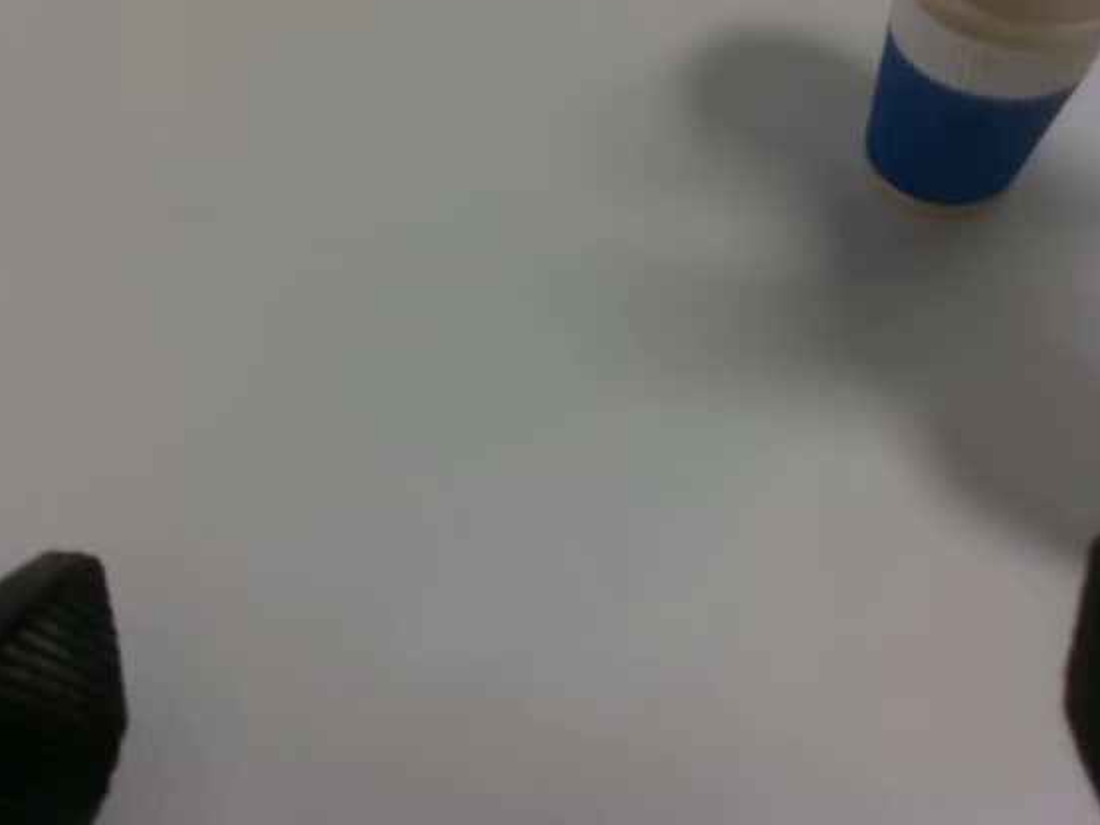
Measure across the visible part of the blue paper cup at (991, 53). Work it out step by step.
True size ~ 7.1 cm
Endpoints: (893, 4), (1071, 93)
Size in pixels = sqrt((1071 - 893)**2 + (93 - 4)**2) = 199 px
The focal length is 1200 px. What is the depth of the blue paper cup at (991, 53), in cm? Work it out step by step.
Depth = focal length * true size / size in pixels = 1200 * 7.1 / 199 = 42.8 cm
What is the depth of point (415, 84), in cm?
55.4
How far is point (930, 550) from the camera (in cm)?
39.7
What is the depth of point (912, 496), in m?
0.410
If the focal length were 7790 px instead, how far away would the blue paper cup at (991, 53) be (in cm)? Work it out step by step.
Depth = focal length * true size / size in pixels = 7790 * 7.1 / 199 = 277.9 cm
